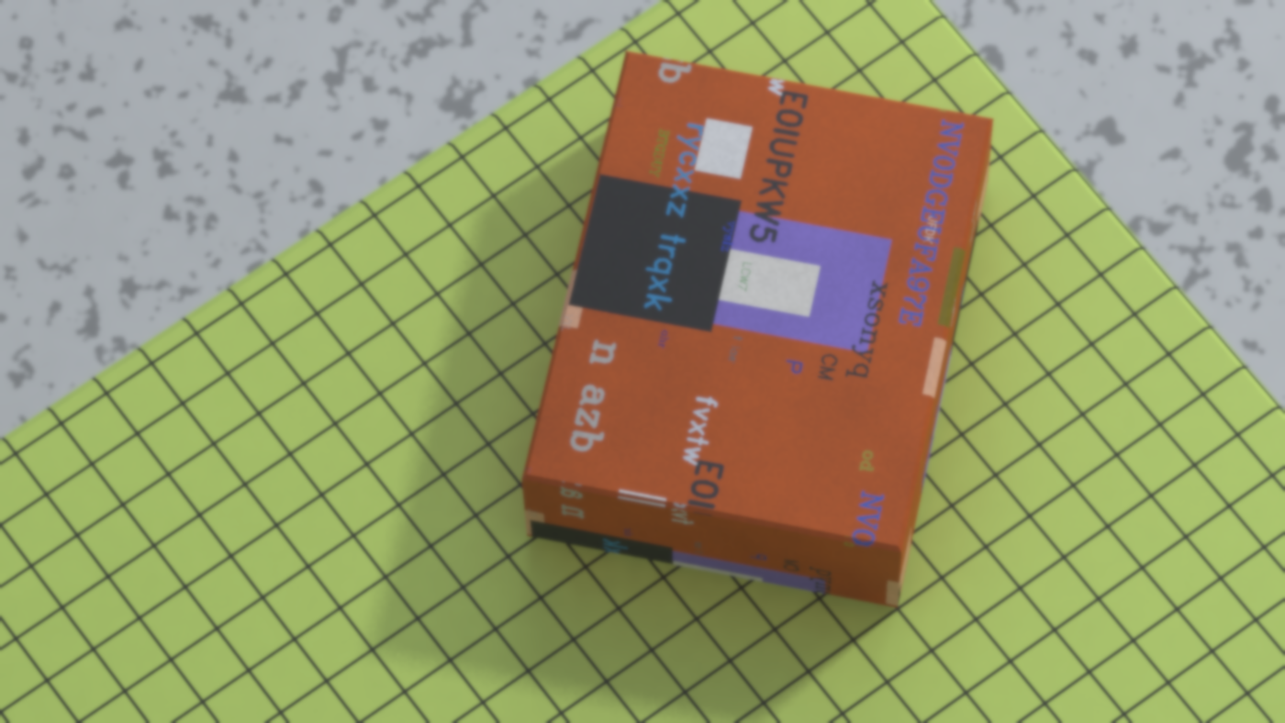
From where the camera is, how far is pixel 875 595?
971 millimetres

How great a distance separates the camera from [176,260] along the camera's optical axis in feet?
5.773

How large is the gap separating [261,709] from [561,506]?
0.063 m

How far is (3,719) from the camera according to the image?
0.970m

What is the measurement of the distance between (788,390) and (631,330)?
3.0cm

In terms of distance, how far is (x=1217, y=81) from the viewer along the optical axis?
177.9 cm

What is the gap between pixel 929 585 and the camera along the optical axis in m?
0.977

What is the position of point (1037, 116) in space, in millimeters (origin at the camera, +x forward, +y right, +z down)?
(1775, 126, -78)

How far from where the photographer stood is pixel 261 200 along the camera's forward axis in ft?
5.800

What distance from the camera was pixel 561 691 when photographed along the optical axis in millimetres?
970

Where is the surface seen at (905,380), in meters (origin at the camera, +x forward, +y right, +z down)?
(0.963, 0.045, 0.003)

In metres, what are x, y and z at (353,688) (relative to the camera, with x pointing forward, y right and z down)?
(0.971, -0.050, 0.057)

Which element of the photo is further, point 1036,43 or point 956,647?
point 1036,43

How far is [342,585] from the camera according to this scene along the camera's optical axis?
979 mm

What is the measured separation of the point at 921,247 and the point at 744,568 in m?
0.064

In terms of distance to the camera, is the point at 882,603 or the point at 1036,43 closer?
the point at 882,603

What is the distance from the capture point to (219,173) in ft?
5.813

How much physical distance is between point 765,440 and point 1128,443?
7.1cm

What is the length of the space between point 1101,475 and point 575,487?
97mm

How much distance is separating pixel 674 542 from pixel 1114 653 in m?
0.079
